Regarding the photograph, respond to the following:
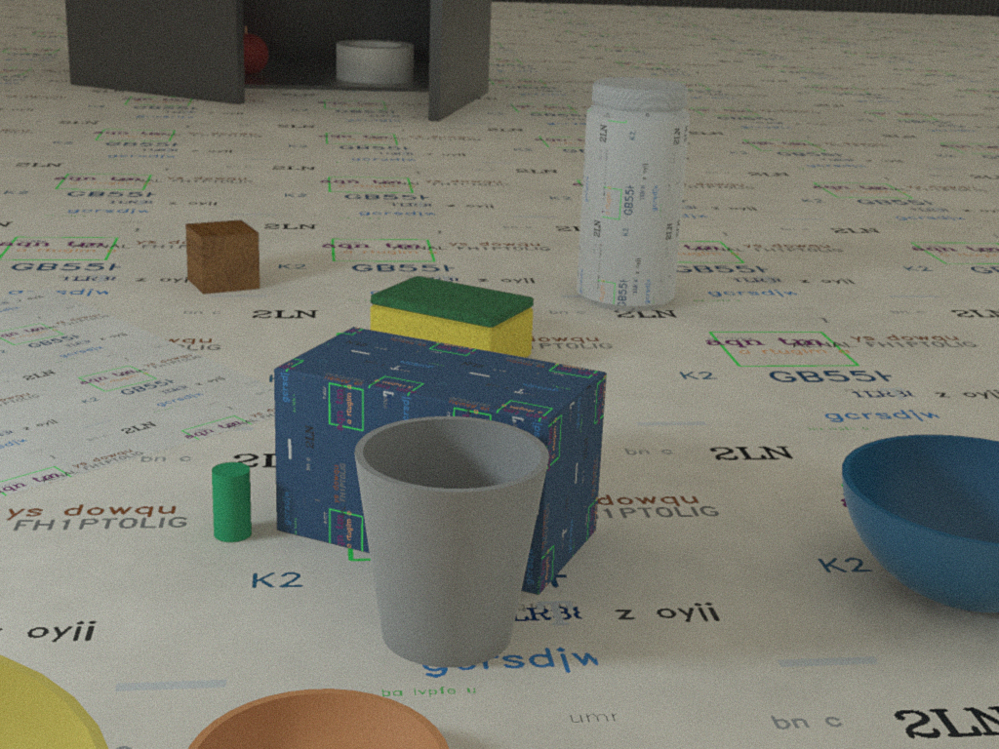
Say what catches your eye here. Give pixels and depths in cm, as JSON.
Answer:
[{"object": "cup", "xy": [449, 534], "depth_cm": 48.9}, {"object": "jar", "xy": [632, 193], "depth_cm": 92.7}]

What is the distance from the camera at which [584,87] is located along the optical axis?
202.6 cm

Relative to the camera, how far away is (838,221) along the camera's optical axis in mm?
1251

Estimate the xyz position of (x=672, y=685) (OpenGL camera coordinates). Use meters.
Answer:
(0.064, -0.115, -0.511)

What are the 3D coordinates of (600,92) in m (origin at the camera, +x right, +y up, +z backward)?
(0.068, 0.189, -0.923)

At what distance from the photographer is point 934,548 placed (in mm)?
540

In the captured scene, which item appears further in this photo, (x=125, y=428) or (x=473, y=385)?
(x=125, y=428)

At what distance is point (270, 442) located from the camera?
0.71 m

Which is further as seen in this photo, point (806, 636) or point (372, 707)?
point (806, 636)

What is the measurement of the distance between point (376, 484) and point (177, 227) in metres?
0.70

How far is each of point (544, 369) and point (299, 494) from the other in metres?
0.12

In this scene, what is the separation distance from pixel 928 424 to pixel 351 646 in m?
0.39

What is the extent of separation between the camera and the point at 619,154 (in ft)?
3.02

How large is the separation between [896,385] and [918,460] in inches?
8.27

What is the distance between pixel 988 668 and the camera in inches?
20.91

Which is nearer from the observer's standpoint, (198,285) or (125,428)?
(125,428)

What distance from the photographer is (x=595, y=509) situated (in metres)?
0.62

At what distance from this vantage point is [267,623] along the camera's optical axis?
0.54m
